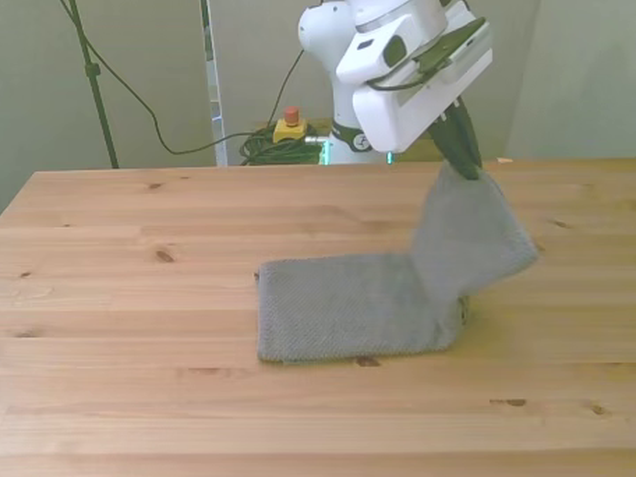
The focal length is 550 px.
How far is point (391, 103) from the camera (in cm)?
54.8
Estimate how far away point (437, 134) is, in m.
0.62
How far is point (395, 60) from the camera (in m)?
0.54
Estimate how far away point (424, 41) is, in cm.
54.7
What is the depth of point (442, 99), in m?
0.59
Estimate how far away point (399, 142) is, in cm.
55.9
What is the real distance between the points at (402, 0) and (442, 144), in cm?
17.3
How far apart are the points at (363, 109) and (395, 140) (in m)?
0.04
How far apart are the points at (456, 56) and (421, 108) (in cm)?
8.2
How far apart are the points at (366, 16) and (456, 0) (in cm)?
14.4
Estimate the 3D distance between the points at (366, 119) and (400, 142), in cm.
4.3
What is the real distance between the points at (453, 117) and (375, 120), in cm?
11.7
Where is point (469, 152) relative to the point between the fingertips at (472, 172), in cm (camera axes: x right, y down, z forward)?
-1.0, -2.1, -2.1
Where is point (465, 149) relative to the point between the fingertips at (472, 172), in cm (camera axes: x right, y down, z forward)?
-1.7, -2.4, -2.5
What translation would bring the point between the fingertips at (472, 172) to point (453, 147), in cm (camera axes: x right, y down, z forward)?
-3.1, -2.6, -3.1
